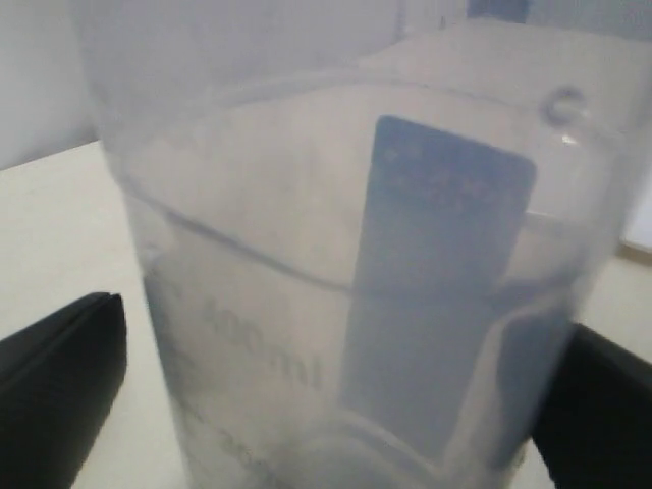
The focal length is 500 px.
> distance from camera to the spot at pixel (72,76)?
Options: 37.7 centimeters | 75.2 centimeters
37.7 centimeters
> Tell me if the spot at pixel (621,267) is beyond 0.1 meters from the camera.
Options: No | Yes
Yes
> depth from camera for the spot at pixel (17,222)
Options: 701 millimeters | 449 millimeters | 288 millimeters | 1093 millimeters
288 millimeters
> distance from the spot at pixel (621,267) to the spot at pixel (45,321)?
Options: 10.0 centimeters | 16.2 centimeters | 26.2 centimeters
26.2 centimeters
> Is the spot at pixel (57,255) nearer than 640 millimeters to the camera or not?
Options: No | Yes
Yes
